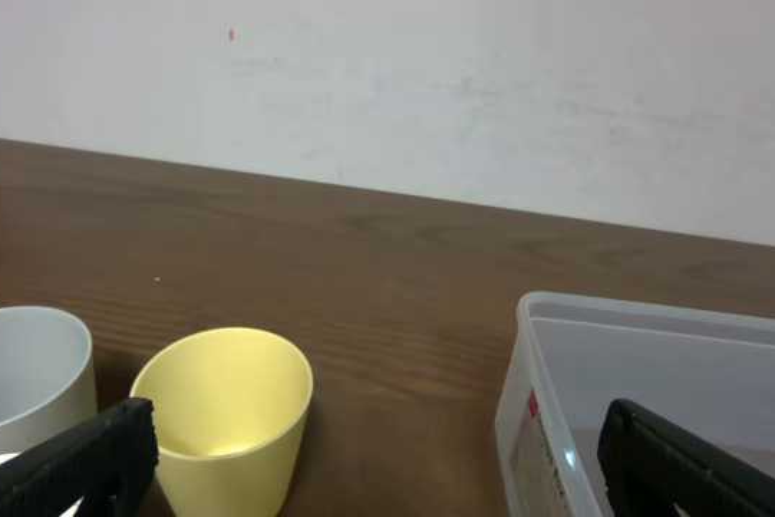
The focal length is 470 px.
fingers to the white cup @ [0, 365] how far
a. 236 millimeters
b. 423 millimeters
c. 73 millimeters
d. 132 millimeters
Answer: a
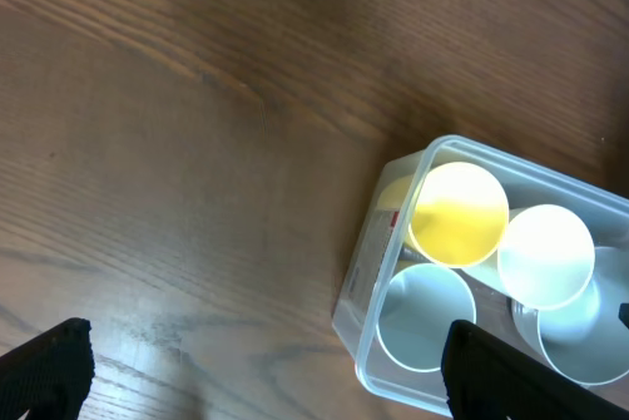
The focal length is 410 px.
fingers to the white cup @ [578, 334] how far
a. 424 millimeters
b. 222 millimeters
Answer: a
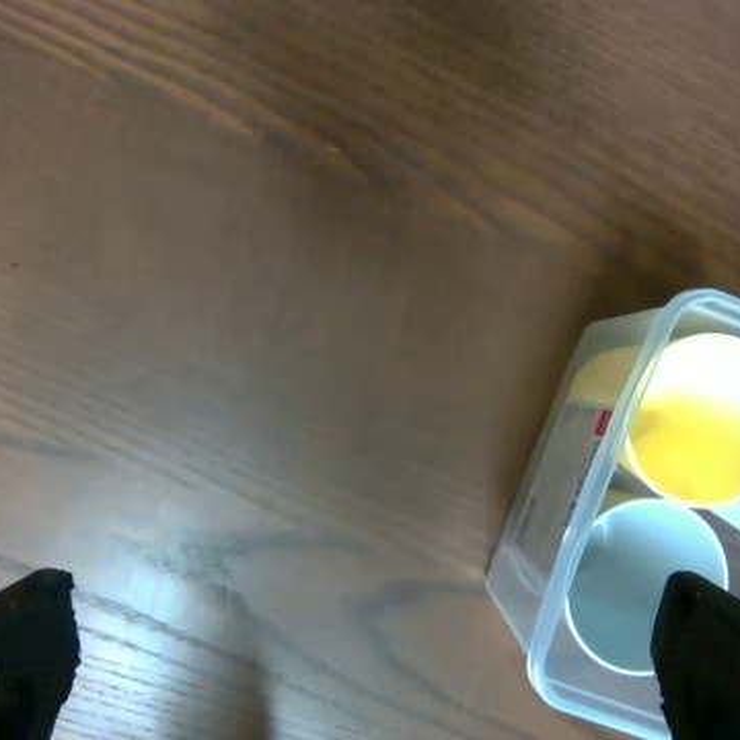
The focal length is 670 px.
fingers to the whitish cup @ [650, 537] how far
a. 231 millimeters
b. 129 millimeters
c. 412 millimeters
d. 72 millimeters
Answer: a
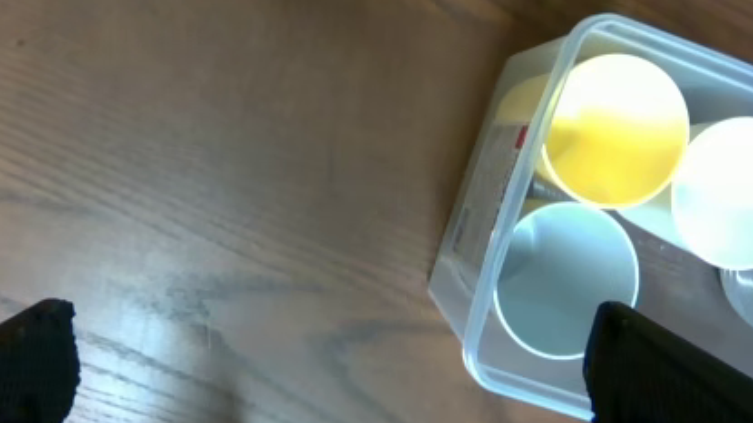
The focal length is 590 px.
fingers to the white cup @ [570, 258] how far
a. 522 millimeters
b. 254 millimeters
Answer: b
